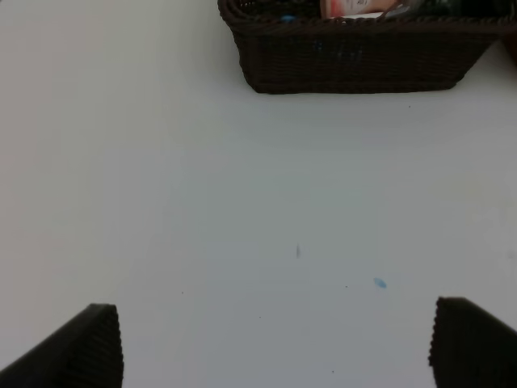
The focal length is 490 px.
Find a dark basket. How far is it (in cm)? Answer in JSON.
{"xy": [311, 54], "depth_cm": 48.6}
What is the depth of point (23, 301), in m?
0.39
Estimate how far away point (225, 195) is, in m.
0.46
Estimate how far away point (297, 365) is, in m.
0.37
